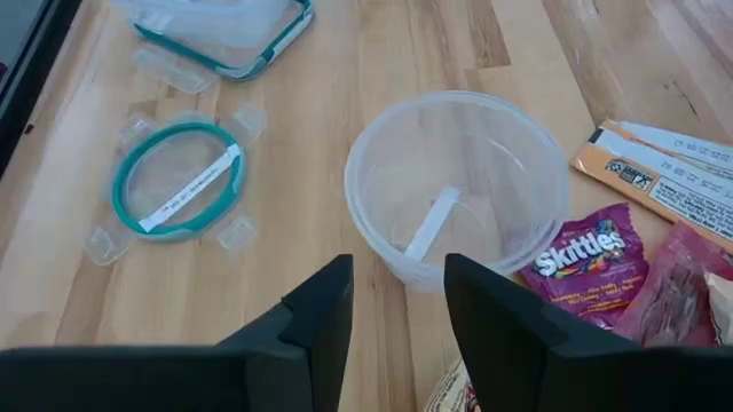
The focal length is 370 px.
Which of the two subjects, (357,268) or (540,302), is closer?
(540,302)

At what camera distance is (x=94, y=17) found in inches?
16.21

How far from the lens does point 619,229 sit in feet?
0.797

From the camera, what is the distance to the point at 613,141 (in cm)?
27.8

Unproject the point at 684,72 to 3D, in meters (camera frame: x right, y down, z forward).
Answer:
(0.265, -0.114, 0.309)

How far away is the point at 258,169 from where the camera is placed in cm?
29.9

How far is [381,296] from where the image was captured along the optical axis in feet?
0.810

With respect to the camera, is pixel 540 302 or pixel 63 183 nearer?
pixel 540 302

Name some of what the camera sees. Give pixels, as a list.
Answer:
- clear lidless round tub (459,182)

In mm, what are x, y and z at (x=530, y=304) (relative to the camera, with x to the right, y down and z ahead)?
(32, 19, 72)

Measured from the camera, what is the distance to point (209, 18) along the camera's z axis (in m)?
0.363

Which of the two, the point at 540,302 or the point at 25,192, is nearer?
the point at 540,302

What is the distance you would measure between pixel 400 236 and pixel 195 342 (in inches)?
6.06

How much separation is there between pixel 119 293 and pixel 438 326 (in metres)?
0.223

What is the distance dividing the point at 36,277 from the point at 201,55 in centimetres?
22.9

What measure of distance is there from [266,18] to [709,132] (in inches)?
15.37

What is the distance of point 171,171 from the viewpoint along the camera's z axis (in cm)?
29.7

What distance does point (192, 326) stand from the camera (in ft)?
0.814
